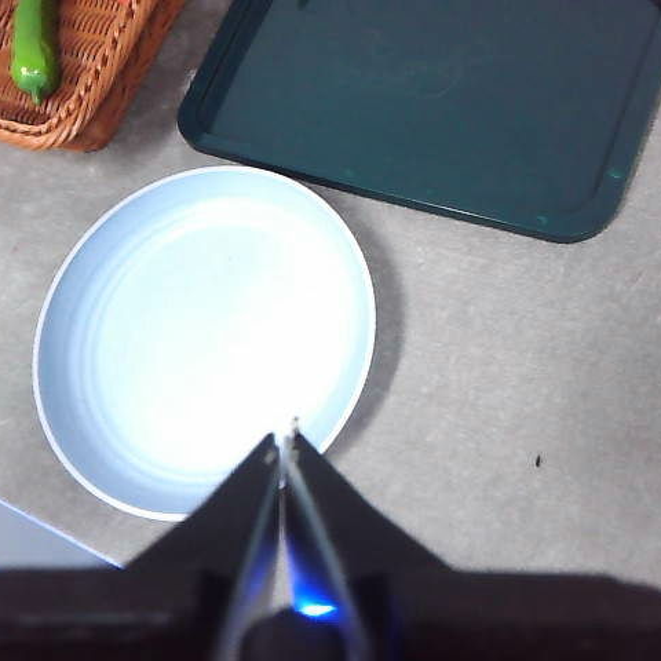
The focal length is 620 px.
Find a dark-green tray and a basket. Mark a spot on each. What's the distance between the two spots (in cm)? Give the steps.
Dark-green tray: pixel (439, 103), depth ~ 35.3 cm
Basket: pixel (91, 69), depth ~ 35.6 cm
Gap across the image ~ 19.9 cm
Depth gap = 35.6 - 35.3 = 0.3 cm
Straight-line distance = sqrt(gap across the image**2 + depth gap**2) = sqrt(19.9**2 + 0.3**2) = 19.9 cm
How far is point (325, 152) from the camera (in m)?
0.366
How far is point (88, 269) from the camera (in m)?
0.384
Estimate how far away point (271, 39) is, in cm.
40.3
